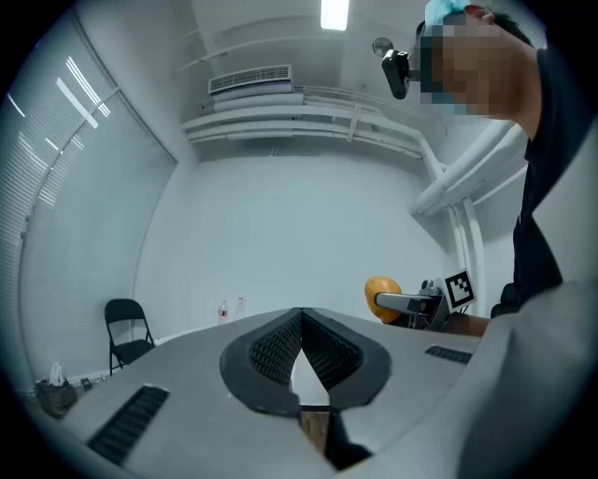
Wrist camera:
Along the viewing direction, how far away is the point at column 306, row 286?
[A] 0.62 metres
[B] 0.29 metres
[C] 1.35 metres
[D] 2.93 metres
C
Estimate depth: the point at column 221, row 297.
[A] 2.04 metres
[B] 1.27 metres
B
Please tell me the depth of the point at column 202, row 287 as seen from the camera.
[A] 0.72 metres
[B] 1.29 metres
B
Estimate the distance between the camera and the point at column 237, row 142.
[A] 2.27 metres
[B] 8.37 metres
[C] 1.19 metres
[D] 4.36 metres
A
